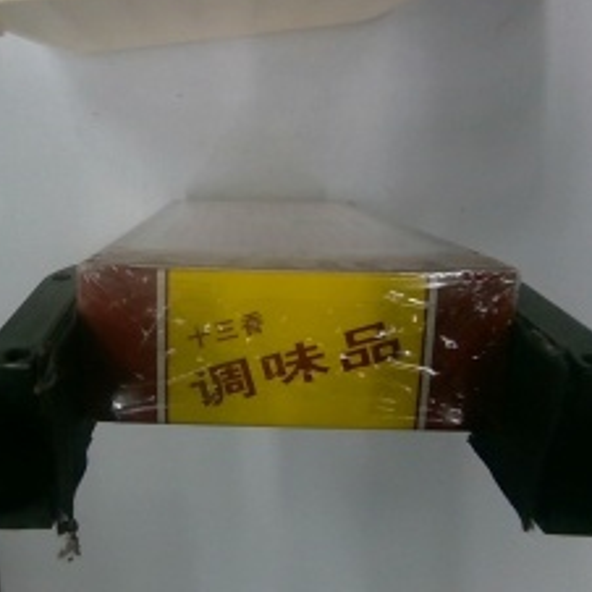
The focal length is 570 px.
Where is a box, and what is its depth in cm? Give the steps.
Position in the image: (276, 313)
Endpoints: (78, 308), (510, 320)
Size in the image = sqrt((510 - 78)**2 + (320 - 308)**2) = 432 px
True size ~ 5.9 cm
Depth = focal length * true size / size in the image = 570 * 5.9 / 432 = 7.8 cm
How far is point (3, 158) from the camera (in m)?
0.205
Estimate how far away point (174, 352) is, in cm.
7.7
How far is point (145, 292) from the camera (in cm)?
7.6
